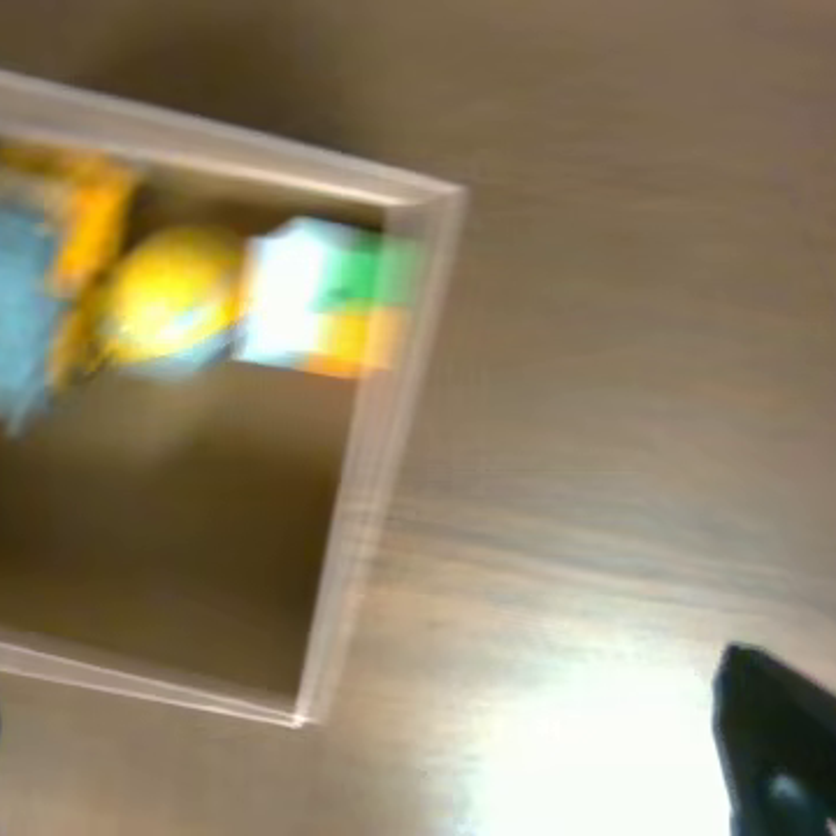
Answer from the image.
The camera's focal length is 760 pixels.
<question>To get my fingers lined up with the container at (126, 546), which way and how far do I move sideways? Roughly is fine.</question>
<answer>0.10 m to the left, more or less.</answer>
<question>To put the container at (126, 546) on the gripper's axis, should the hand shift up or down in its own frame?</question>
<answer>The gripper should go down.</answer>
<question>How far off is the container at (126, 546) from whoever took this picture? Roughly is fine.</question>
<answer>It's 0.36 m away.</answer>
